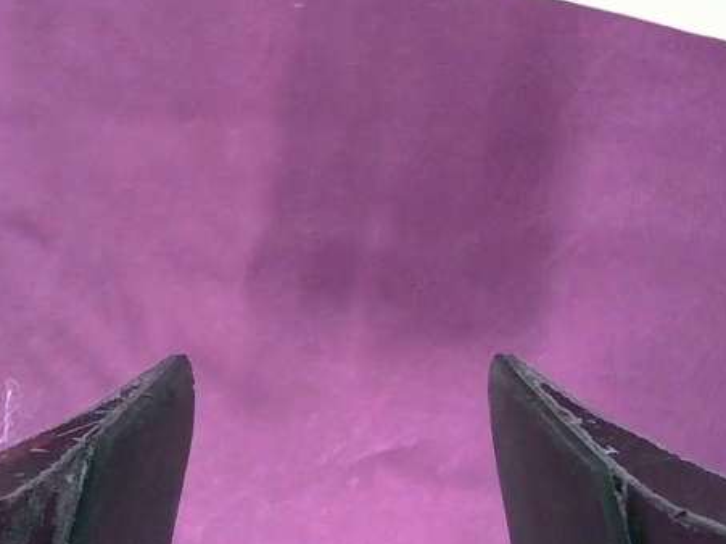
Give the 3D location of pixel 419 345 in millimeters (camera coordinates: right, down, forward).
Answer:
(14, 19, 180)

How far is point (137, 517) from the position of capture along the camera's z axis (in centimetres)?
10.8

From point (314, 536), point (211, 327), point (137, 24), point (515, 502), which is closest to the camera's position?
point (515, 502)

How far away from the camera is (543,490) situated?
0.107 metres

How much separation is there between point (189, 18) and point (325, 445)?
0.371 ft

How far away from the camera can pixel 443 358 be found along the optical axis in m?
0.181

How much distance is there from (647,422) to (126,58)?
162 mm

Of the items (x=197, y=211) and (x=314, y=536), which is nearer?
(x=197, y=211)

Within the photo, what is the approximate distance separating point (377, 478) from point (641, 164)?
0.108 meters

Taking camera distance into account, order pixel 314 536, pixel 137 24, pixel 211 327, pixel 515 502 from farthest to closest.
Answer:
pixel 314 536
pixel 211 327
pixel 137 24
pixel 515 502

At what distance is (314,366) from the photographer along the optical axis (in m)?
0.181

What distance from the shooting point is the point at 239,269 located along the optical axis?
173 millimetres

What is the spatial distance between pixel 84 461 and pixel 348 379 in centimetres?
10.0

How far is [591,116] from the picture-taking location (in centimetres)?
16.3

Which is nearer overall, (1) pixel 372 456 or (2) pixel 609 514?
(2) pixel 609 514

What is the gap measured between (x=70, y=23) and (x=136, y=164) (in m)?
0.034

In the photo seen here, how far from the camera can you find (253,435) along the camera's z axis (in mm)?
187

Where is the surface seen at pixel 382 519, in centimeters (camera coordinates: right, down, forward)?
(0.5, 7.1, 19.6)

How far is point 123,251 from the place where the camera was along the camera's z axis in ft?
0.561

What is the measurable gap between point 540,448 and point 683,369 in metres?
0.095

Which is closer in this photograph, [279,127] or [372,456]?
[279,127]

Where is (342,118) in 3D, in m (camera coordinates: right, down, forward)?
(-0.005, -0.036, 0.162)

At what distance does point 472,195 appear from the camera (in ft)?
0.552
